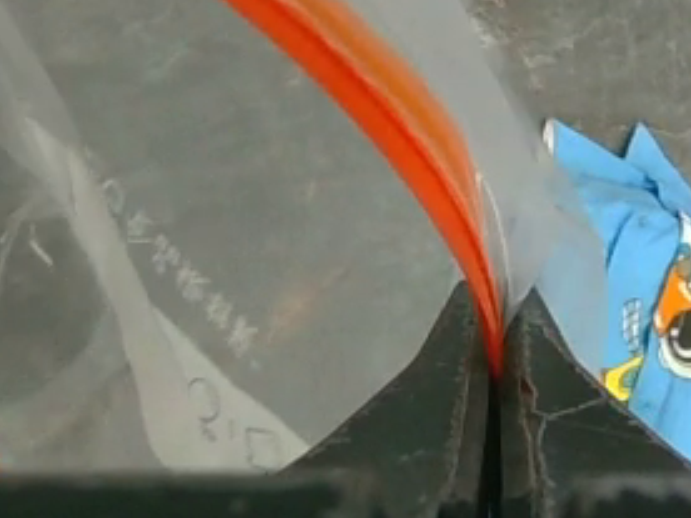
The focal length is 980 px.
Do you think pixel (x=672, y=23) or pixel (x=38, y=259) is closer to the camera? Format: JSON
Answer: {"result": "pixel (x=38, y=259)"}
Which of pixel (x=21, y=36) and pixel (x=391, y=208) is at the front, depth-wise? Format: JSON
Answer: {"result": "pixel (x=21, y=36)"}
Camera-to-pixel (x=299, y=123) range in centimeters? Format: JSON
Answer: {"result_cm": 32.0}
